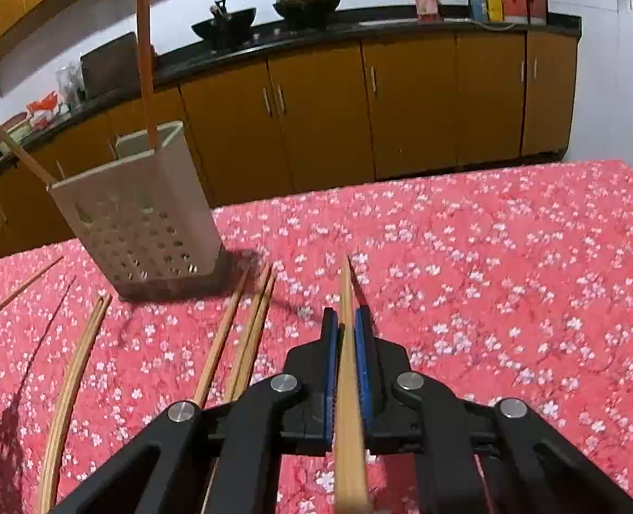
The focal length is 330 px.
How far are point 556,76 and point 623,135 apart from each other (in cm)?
46.1

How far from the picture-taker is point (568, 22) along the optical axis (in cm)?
101.6

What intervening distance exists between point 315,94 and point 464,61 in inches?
26.63

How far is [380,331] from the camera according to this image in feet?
0.774

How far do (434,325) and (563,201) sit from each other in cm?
24.6

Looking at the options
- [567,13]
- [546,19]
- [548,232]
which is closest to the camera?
[548,232]

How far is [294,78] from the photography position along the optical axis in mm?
1193

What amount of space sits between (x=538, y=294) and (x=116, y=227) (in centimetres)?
35.7

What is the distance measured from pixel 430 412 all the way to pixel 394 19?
6.514ft

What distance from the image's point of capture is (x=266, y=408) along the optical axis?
73 mm

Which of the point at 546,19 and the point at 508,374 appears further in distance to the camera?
the point at 546,19

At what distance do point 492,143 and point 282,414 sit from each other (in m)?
1.714

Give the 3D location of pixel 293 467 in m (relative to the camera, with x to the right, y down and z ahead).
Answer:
(-0.016, 0.126, 0.170)

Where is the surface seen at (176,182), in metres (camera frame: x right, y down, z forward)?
(-0.107, -0.054, 0.232)

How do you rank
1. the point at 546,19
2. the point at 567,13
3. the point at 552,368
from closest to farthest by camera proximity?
the point at 552,368 → the point at 567,13 → the point at 546,19

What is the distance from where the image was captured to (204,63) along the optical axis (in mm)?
1115

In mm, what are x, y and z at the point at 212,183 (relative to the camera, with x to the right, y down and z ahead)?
(-486, -332, 1468)

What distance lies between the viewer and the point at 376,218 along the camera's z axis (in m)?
0.343

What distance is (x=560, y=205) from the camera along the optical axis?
0.997 ft

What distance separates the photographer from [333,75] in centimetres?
119.7

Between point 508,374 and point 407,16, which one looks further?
point 407,16

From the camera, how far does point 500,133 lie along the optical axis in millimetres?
1382
